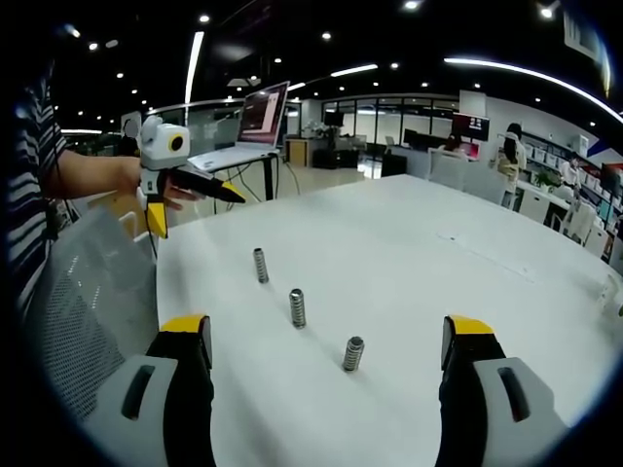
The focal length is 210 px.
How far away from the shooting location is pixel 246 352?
7.67 inches

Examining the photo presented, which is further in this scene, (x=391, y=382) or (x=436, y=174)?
(x=436, y=174)

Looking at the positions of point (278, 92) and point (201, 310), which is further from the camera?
point (278, 92)

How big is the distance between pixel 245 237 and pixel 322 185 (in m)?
3.63

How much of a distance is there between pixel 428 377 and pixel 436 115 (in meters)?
5.91

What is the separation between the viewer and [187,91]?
150.08 inches

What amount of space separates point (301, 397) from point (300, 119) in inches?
251.80

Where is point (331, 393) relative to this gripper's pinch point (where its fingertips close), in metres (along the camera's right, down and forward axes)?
(0.008, 0.098, 0.030)

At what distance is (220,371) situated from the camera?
6.56 inches

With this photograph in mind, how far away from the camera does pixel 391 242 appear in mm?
423

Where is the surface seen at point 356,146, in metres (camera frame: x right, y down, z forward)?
(1.049, -2.352, 5.387)

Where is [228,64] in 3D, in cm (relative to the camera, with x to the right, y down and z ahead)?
(-214.2, -390.5, 332.3)

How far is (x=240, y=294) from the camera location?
11.07 inches

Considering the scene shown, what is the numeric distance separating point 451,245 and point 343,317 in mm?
326

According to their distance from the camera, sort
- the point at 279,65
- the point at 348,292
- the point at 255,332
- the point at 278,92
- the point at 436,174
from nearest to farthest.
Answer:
the point at 255,332 → the point at 348,292 → the point at 278,92 → the point at 436,174 → the point at 279,65

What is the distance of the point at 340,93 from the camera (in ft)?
16.99

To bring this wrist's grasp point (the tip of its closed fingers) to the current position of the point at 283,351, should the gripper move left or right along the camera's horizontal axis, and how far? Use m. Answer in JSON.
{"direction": "left", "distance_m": 0.044}

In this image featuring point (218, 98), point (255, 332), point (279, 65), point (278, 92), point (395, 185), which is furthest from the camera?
point (218, 98)

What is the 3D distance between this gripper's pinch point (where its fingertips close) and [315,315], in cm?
13.5

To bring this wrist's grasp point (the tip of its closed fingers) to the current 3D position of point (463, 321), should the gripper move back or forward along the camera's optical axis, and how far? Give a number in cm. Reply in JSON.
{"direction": "back", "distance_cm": 6.5}

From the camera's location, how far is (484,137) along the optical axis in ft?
7.76

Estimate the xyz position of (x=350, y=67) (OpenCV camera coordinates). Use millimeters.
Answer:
(777, -4000, 3869)

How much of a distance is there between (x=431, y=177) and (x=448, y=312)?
2.65 metres

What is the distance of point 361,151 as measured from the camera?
5.45 m

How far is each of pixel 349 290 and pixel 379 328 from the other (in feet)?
0.26

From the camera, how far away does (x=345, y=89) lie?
5.06 m

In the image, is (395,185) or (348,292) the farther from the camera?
(395,185)
